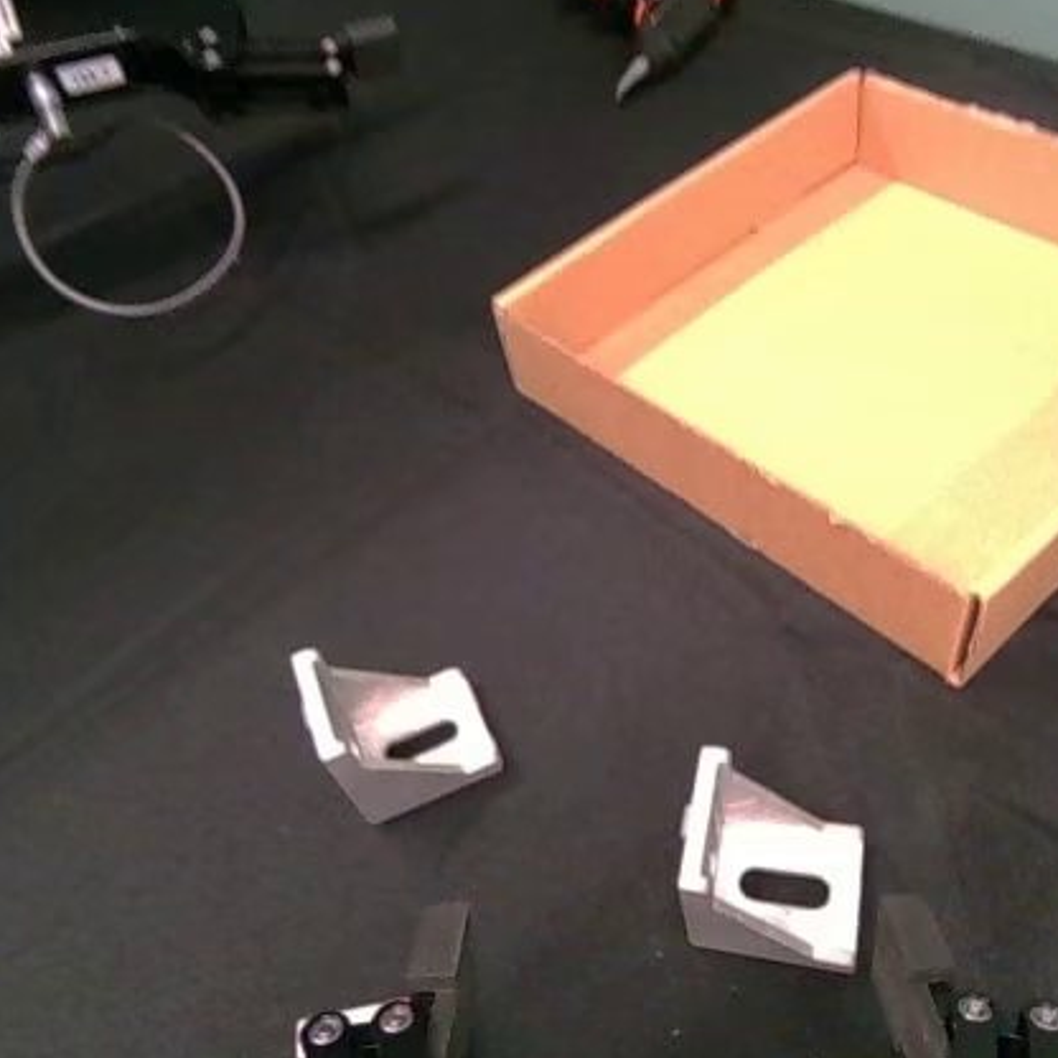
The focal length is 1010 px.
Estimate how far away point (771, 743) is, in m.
0.275
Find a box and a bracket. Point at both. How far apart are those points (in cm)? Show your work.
Box: pixel (916, 336), depth ≈ 36.9 cm
Bracket: pixel (746, 835), depth ≈ 24.9 cm
Gap in the image plane ≈ 17.4 cm
Depth gap = 36.9 - 24.9 = 12.0 cm
Straight-line distance = √(gap in the image plane² + depth gap²) = √(17.4² + 12.0²) = 21.1 cm
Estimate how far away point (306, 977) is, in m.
0.251
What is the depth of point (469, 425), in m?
0.370
